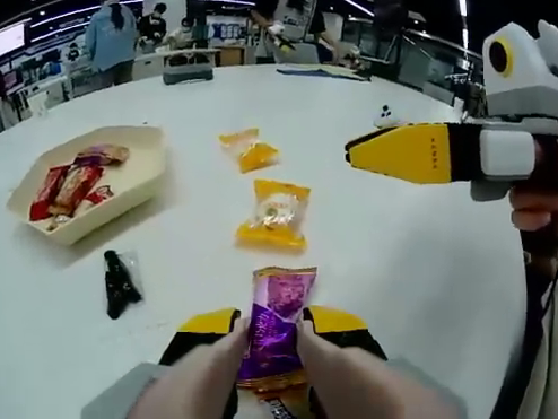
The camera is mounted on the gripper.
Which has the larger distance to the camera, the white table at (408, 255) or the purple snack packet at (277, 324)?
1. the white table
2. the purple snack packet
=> 1
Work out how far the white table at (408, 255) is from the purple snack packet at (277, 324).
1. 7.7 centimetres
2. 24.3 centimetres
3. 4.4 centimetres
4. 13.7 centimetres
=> 4
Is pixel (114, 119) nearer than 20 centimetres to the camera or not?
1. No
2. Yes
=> 1
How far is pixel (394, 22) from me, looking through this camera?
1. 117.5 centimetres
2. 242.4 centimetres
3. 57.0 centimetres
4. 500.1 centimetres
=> 1
